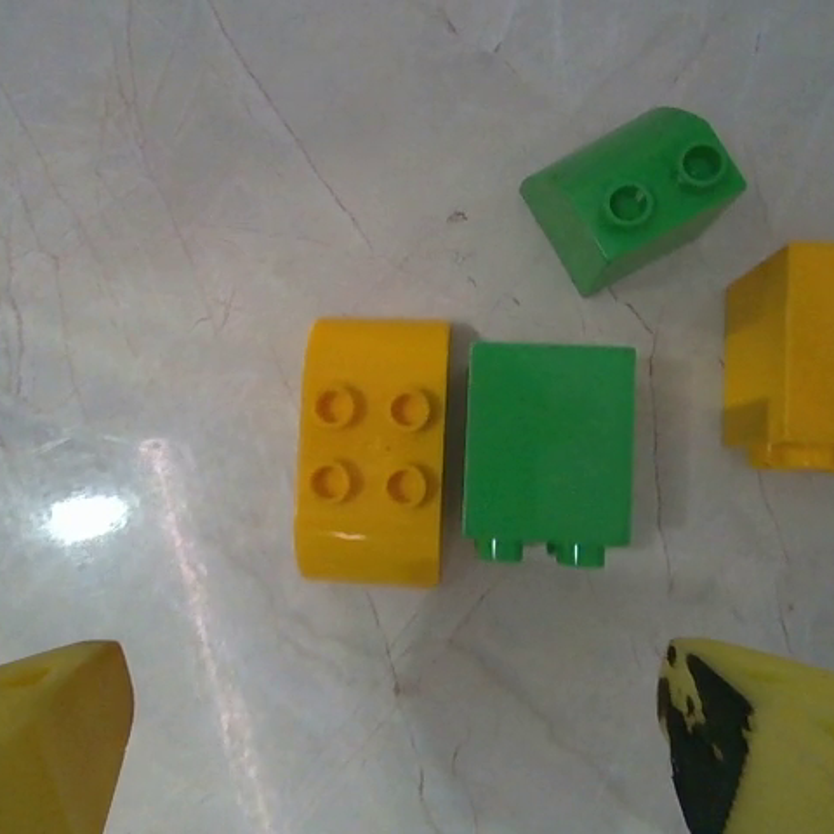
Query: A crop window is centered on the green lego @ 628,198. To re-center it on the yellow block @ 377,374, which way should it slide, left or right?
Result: left
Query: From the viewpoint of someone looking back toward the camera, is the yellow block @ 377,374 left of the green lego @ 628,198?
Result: no
